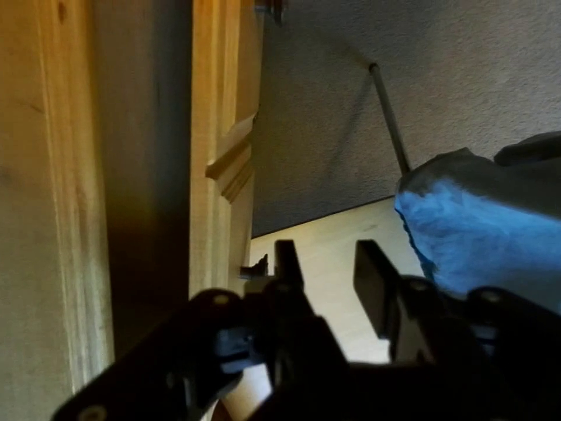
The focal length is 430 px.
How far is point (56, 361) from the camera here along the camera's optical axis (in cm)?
22.3

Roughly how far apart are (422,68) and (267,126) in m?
0.33

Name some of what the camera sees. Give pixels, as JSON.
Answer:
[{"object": "dark knob", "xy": [254, 269]}]

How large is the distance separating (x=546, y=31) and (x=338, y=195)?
491 millimetres

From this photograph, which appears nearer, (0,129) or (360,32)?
(0,129)

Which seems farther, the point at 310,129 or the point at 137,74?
the point at 310,129

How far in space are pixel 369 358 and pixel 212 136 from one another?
514mm

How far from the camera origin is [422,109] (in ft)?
2.97

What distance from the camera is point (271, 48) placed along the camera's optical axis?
2.899ft

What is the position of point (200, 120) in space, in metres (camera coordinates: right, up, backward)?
(-0.037, 0.042, -0.196)

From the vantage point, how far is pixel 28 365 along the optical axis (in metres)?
0.23

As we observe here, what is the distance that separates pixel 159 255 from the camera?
1.205 feet

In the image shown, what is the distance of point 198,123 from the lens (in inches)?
7.74

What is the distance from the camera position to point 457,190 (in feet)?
1.13

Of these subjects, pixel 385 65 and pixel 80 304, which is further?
pixel 385 65

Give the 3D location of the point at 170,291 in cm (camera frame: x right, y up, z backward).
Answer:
(-9.8, -7.2, -37.7)

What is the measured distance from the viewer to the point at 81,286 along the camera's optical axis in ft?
0.69

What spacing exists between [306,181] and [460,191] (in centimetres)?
62.7
